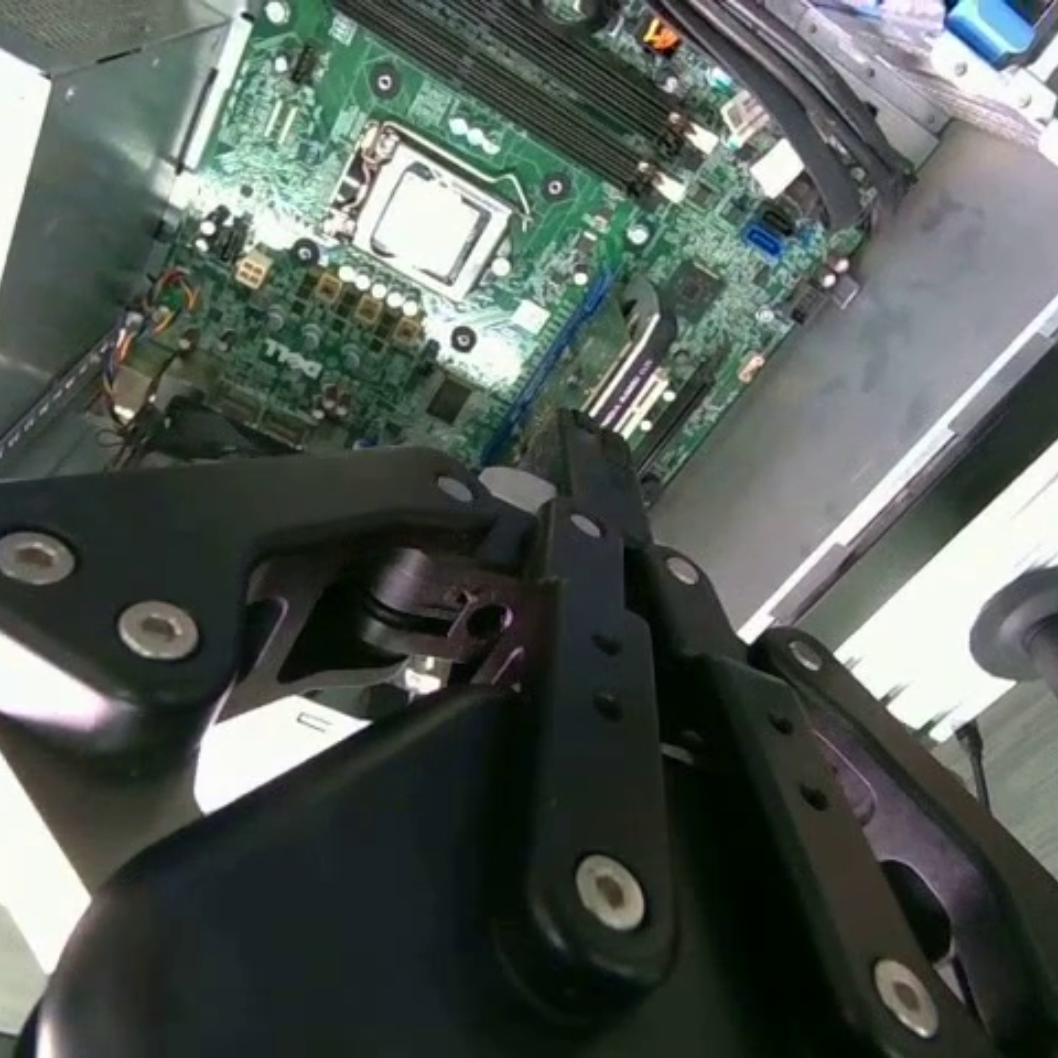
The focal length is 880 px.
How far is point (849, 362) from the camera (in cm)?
33.1
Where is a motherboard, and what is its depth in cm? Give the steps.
Position in the image: (470, 219)
Edges: (186, 195), (845, 269)
Apparent size = sqrt((845 - 186)^2 + (269 - 195)^2) = 663 px
Real size ≈ 26.7 cm
Distance = focal length * real size / apparent size = 880 * 26.7 / 663 = 35.4 cm
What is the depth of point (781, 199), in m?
0.34
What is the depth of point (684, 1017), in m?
0.07
